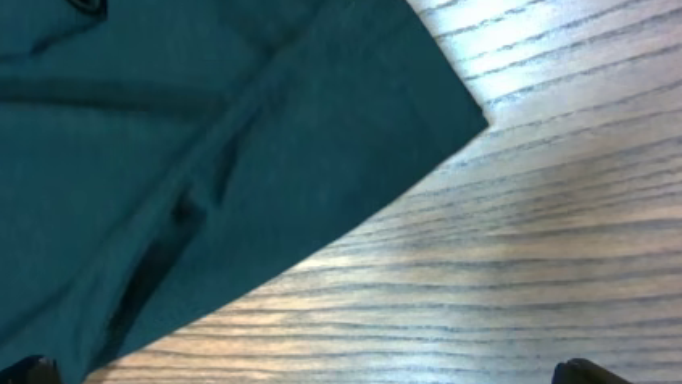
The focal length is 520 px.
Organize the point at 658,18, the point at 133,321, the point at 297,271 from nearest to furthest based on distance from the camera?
1. the point at 658,18
2. the point at 297,271
3. the point at 133,321

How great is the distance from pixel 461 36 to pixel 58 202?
0.215 metres

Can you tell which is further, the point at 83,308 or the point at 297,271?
the point at 83,308

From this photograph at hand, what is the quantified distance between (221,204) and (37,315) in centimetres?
13.8

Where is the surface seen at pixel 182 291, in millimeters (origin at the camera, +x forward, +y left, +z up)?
(252, 78, -49)

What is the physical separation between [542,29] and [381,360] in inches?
5.78

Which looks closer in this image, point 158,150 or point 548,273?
point 548,273

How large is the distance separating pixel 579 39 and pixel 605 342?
0.367 ft

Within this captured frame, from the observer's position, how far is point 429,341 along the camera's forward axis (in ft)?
0.725

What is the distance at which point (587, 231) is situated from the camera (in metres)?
0.198

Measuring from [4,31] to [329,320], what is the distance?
22.0 centimetres

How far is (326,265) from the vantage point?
0.229 meters

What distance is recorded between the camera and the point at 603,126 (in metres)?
0.191

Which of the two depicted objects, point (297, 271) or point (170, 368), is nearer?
point (297, 271)

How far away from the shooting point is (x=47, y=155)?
0.264 m

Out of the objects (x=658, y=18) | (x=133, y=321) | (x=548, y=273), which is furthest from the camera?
(x=133, y=321)

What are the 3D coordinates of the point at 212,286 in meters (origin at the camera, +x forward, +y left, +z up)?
(0.247, 0.062, -0.045)

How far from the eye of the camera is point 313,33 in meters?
0.215

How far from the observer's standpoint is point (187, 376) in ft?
0.852

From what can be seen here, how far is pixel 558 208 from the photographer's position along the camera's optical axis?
19.9 centimetres

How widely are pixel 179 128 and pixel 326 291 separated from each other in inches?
3.98

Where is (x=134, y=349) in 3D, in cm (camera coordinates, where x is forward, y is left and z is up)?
(26.5, 10.8, -8.2)

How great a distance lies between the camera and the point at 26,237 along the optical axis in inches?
10.87
